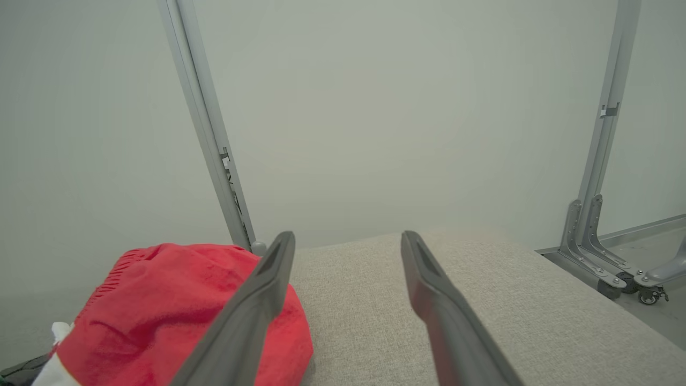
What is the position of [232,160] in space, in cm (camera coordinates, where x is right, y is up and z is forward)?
(-27.4, 13.5, 65.2)

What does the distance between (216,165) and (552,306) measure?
0.691 metres

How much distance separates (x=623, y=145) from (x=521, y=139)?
0.267 m

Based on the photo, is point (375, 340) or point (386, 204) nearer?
point (375, 340)

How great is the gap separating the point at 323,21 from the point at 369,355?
641 mm

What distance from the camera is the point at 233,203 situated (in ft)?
2.291

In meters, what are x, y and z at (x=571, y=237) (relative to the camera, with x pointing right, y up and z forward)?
(0.684, -0.069, 0.776)

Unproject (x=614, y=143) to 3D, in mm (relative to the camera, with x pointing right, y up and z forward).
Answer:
(717, 189, 669)

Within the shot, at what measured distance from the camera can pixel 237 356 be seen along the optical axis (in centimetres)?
6.0

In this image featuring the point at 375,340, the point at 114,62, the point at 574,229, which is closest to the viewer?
the point at 375,340

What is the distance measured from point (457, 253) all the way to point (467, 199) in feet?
1.505

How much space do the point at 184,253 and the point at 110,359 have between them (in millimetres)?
73

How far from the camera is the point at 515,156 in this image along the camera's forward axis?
2.372 ft

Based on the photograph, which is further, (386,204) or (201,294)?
(386,204)

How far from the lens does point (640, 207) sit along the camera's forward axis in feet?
2.440

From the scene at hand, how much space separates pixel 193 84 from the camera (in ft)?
1.919

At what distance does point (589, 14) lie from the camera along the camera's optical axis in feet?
1.969

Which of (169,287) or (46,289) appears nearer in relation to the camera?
(169,287)

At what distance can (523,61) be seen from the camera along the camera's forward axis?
0.633 meters

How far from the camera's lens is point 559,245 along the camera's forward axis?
2.753 feet

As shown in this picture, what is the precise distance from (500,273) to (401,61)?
0.522 m

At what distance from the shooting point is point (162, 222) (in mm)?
683

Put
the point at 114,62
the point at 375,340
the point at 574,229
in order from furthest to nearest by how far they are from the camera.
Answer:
the point at 574,229 → the point at 114,62 → the point at 375,340
